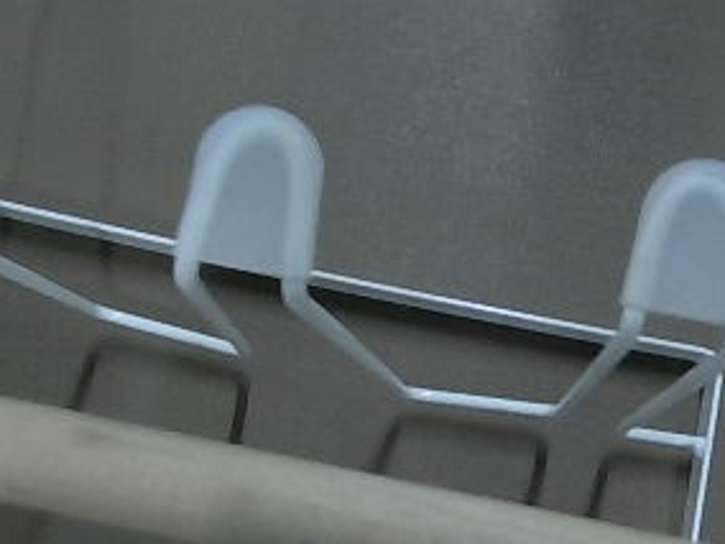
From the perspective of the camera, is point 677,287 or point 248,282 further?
point 248,282

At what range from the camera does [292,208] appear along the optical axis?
181 millimetres

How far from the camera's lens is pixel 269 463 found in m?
0.157

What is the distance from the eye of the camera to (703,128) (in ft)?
1.128

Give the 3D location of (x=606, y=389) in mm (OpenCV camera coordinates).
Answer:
(69, 33, 328)

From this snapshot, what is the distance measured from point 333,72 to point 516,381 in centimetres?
10.5

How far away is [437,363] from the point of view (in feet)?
1.087

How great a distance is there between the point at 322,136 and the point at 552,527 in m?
0.212

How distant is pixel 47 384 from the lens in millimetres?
335

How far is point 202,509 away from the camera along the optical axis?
0.506 feet

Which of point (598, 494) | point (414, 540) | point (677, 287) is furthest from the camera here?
point (598, 494)

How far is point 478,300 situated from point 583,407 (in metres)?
0.043

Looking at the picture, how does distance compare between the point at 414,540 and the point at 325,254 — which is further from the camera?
the point at 325,254

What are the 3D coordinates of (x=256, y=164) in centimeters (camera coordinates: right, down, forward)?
(-1.6, -1.6, 18.2)

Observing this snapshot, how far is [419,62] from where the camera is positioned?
0.352 meters

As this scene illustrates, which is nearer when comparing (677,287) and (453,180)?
(677,287)

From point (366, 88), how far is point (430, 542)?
21.9cm

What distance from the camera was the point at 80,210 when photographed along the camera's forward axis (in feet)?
1.136

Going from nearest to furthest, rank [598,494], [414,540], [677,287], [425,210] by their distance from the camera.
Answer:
[414,540] → [677,287] → [598,494] → [425,210]

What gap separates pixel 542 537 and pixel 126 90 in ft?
0.782

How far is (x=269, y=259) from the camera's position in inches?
7.12

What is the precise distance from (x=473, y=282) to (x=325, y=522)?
190mm

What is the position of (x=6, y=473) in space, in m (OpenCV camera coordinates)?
(-0.046, 0.026, 0.157)
